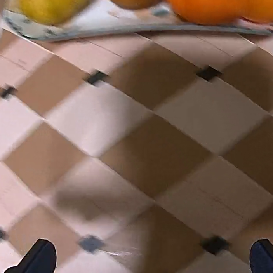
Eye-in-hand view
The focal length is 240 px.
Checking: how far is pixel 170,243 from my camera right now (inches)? Maybe 5.8 in.
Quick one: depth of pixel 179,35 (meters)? Depth: 0.180 m.
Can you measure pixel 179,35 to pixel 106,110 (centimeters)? It's about 8.5 cm.
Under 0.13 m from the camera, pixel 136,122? no
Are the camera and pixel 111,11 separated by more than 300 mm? no
